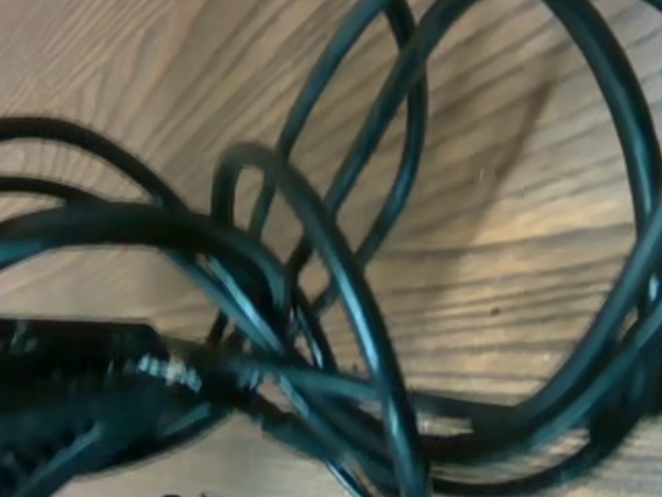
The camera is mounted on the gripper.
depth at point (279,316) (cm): 14.8
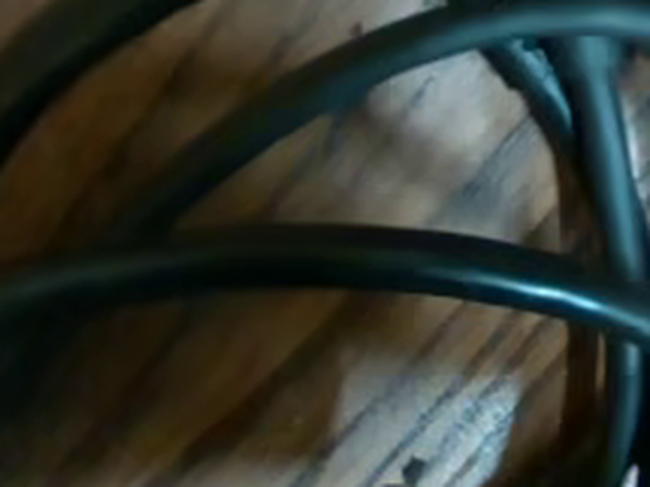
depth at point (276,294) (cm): 10.2
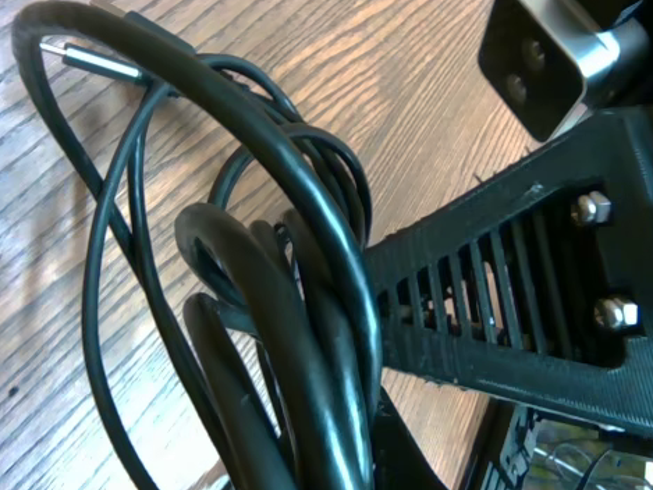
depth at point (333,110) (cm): 28.6
